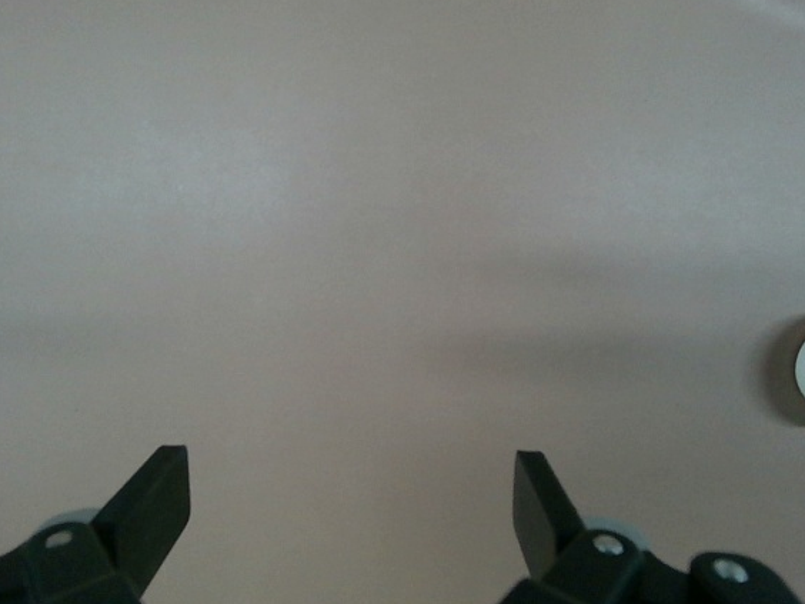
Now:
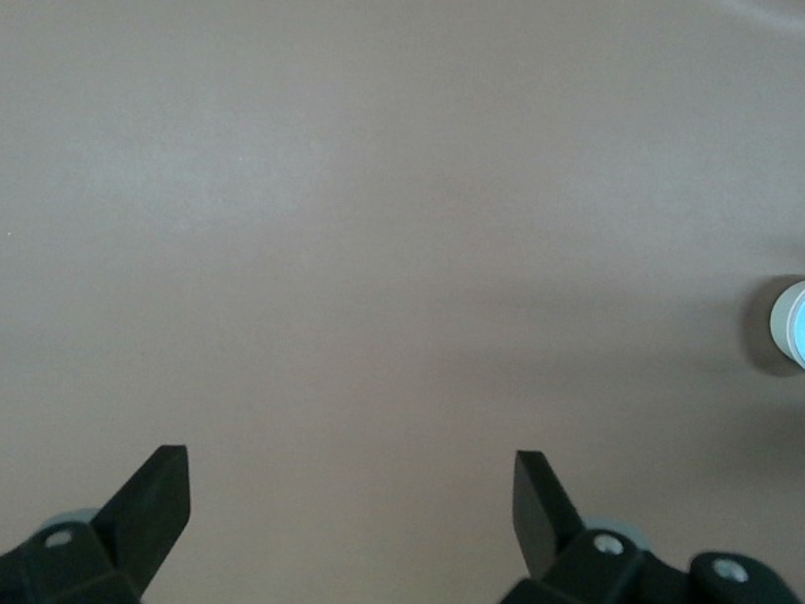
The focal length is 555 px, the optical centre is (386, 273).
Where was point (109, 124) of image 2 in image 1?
[31, 149]
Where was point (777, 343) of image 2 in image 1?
[802, 391]
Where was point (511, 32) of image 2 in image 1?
[493, 35]
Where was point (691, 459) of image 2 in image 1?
[703, 522]
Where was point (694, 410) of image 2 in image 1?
[706, 467]
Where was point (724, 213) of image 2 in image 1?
[741, 243]
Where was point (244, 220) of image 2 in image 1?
[188, 257]
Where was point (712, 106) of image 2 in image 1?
[728, 119]
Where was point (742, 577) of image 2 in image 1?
on the gripper
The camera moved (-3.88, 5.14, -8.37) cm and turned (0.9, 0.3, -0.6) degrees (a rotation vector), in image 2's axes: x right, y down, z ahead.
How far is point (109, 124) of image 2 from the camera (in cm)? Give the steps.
Same point in image 1: (31, 149)
Lens distortion: small
Without the rotation = (31, 149) rotated by (-0.9, -0.3, 0.6) degrees = (29, 154)
Shift in x = 29 − 109 = -80 px
Pixels from centre = 29 − 386 = -357 px
Depth = (focal length × move right − pixels from centre × move ahead) / shift = (555 × (-3.88) − (-357) × (-8.37)) / (-80) = (-2153.4 − 2988.09) / (-80) = -5141.49 / (-80) = 64.3 cm
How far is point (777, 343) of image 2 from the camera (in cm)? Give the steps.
Same point in image 1: (802, 391)
Lens distortion: small
Without the rotation = (802, 391) rotated by (-0.9, -0.3, 0.6) degrees = (798, 404)
Shift in y = 404 − 343 = 61 px
Pixels from centre = 404 − 273 = 131 px
Depth = (focal length × move down − pixels from centre × move ahead) / shift = (555 × 5.14 − 131 × (-8.37)) / 61 = (2852.7 − (-1096.47)) / 61 = 3949.17 / 61 = 64.7 cm
